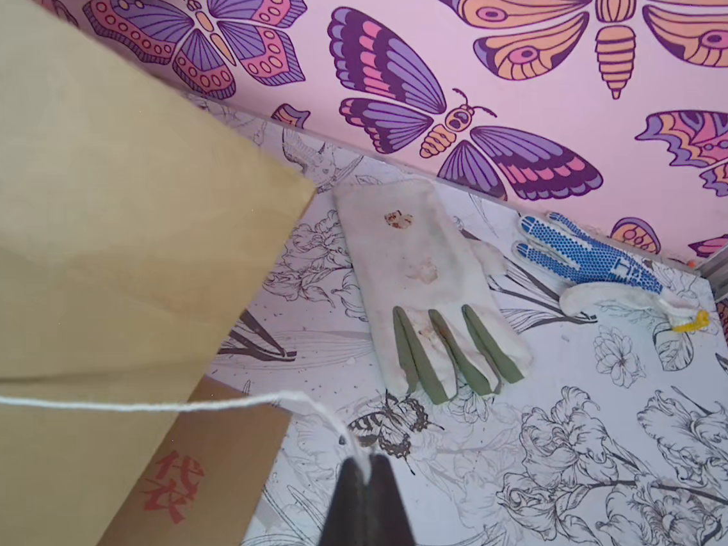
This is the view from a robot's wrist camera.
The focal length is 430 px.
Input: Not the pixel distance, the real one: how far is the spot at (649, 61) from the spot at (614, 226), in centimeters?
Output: ~21.2 centimeters
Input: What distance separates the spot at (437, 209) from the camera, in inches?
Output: Maybe 20.0 inches.
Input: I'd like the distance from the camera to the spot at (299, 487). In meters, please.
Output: It's roughly 0.349 meters from the lens.
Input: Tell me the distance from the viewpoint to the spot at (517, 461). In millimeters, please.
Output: About 392 millimeters.
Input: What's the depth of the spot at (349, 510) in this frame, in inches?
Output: I'd say 3.2 inches.
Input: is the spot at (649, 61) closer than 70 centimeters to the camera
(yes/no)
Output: Yes.
